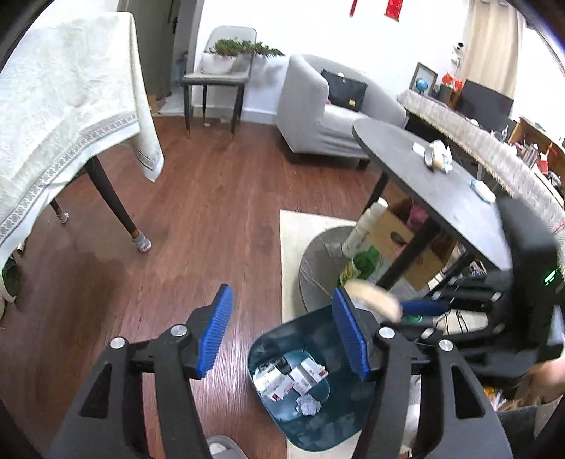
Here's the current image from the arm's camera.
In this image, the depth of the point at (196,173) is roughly 100.7 cm.
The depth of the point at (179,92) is 202.5 cm.
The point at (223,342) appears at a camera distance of 52.8 cm.
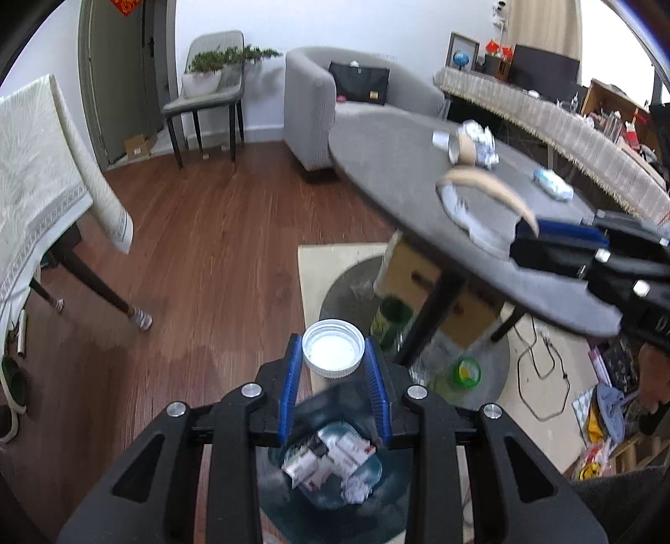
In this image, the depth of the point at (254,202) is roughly 103.9 cm.
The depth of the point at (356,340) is 12.9 cm.
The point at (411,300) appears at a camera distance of 32.0 cm.
